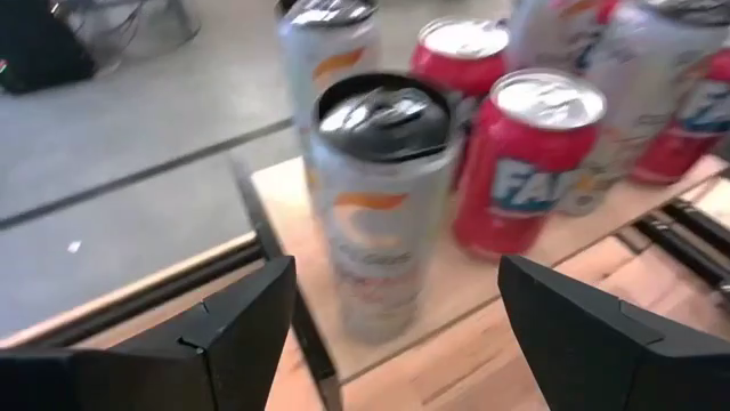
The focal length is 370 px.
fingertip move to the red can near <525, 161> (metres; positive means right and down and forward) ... (0.07, -0.01, 0.09)
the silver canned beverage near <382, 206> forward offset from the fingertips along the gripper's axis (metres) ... 0.04
